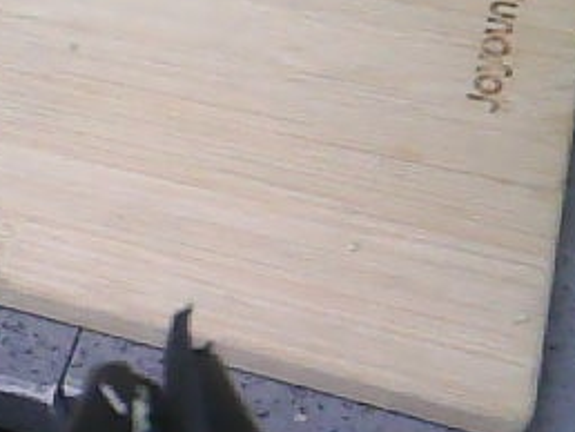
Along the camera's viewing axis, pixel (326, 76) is 12.4 inches out.
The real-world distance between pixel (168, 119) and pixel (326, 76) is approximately 1.8 inches.
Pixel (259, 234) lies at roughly 11.4 inches from the camera.
